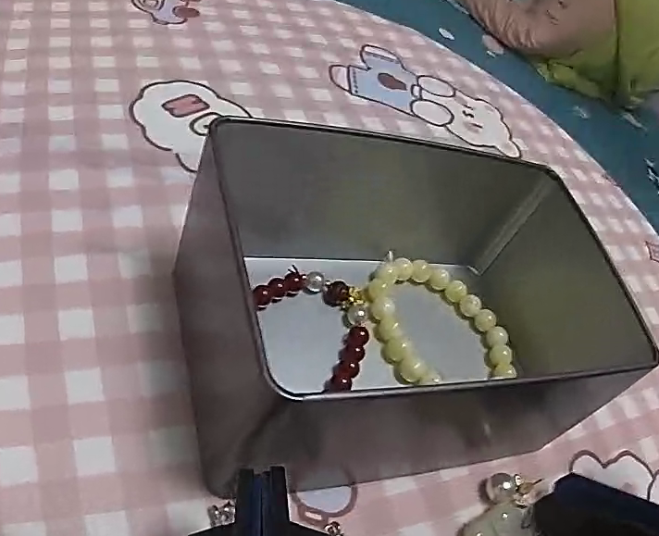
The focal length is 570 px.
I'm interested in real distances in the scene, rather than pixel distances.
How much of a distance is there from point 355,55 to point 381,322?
0.766ft

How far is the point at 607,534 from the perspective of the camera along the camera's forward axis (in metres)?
0.160

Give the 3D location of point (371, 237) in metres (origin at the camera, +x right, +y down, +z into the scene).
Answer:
(0.017, -0.013, 0.236)

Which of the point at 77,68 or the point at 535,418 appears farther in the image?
the point at 77,68

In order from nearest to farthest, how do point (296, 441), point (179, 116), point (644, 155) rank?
point (296, 441) → point (179, 116) → point (644, 155)

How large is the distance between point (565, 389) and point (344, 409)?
3.02 inches

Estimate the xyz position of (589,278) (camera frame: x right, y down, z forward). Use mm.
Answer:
(101, 1, 206)

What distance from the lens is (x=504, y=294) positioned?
0.252 meters

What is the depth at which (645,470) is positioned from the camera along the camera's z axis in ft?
0.769

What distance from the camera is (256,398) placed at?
4.72 inches

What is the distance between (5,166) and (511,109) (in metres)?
0.353

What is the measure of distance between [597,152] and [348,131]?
3.891 feet

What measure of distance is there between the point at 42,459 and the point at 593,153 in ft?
4.170

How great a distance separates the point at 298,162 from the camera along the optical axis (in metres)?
0.192

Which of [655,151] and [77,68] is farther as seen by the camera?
[655,151]

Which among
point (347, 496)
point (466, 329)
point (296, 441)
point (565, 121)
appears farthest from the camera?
point (565, 121)

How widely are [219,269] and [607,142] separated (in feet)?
4.463

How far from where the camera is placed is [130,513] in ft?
0.484

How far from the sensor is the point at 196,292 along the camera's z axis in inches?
6.72

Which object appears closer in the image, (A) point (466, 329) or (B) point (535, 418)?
(B) point (535, 418)

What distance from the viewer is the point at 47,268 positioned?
7.50 inches

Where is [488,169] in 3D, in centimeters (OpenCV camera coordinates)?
(6.2, -3.9, 21.6)

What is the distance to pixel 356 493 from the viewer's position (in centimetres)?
17.9
